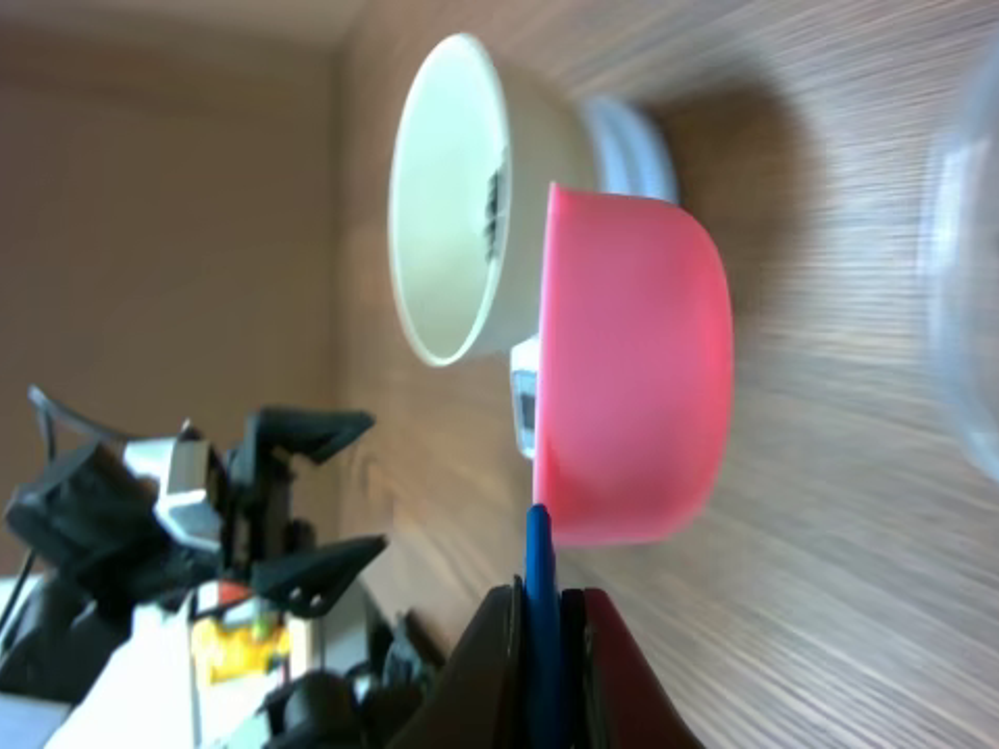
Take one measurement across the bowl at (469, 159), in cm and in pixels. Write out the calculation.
Real size ≈ 16.5 cm
Opposite edges: (416, 354), (527, 73)
Size in the image = √((527 - 416)² + (354 - 73)²) = 302 px
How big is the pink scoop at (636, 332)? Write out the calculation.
Real size ≈ 6.4 cm
Opposite edges: (630, 542), (640, 198)
Size in the image = √((640 - 630)² + (542 - 198)²) = 344 px
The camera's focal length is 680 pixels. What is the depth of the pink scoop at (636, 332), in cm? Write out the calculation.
Distance from the camera = focal length · real size / size in the image = 680 · 6.4 / 344 = 12.7 cm
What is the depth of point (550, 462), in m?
0.114
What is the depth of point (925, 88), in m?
0.232
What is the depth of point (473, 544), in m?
0.607
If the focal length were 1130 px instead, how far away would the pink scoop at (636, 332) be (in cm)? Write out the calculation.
Distance from the camera = focal length · real size / size in the image = 1130 · 6.4 / 344 = 21.0 cm
